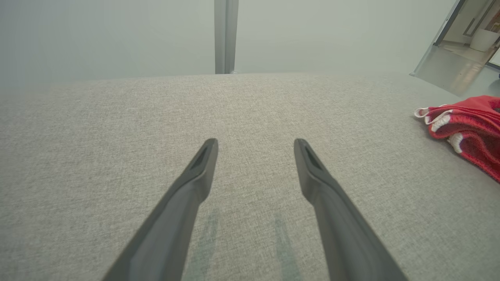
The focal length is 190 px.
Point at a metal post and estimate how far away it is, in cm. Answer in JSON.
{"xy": [225, 35], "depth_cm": 59.4}
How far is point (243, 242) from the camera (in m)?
0.126
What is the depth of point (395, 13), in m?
0.720
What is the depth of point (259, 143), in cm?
19.8
